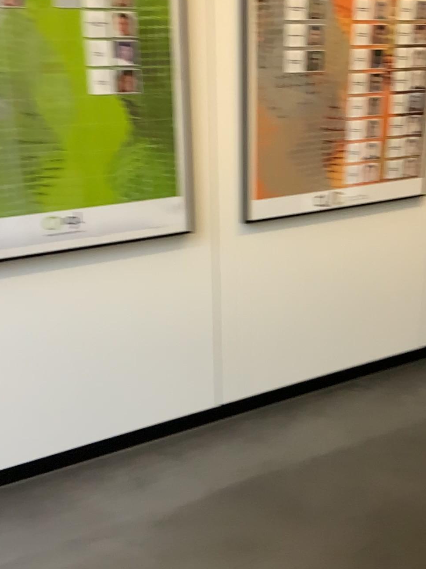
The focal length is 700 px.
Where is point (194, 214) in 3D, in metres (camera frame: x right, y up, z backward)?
(-0.07, 0.26, -2.58)

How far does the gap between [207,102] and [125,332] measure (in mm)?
881

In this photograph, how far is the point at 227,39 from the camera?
2430mm

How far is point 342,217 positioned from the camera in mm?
2893

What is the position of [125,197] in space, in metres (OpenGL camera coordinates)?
(-0.30, 0.29, -2.41)

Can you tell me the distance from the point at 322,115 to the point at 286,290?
710mm

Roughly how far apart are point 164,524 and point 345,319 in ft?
4.03

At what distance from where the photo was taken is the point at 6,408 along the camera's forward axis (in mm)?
2476

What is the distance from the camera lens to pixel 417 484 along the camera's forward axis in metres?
2.49

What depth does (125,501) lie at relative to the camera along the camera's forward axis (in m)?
2.46

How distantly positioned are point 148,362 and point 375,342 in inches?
44.1

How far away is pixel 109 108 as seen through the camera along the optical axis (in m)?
2.29

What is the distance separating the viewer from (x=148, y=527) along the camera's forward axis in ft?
7.63

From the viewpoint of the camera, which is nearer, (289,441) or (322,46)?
(322,46)

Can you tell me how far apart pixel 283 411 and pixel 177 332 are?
2.08ft

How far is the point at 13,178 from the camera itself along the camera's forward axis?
2.22 m

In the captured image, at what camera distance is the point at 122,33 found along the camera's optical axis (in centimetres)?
222

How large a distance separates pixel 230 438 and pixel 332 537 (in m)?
0.68

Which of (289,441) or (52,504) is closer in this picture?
(52,504)

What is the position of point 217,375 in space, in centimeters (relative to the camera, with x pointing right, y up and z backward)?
(2, -37, -285)
